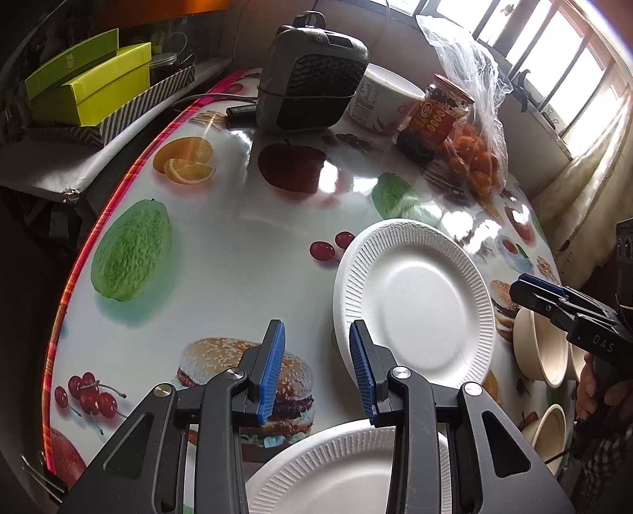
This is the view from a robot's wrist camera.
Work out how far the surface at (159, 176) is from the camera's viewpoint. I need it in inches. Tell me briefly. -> Approximately 7.3 inches.
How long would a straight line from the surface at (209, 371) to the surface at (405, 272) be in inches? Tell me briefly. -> Approximately 6.7 inches.
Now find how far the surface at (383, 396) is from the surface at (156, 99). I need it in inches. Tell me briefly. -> Looks like 16.9 inches.
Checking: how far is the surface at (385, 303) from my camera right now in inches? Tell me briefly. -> 7.1 inches.
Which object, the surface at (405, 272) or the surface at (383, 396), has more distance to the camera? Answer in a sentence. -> The surface at (405, 272) is more distant.
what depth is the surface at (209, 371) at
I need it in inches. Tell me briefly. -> About 5.2 inches.
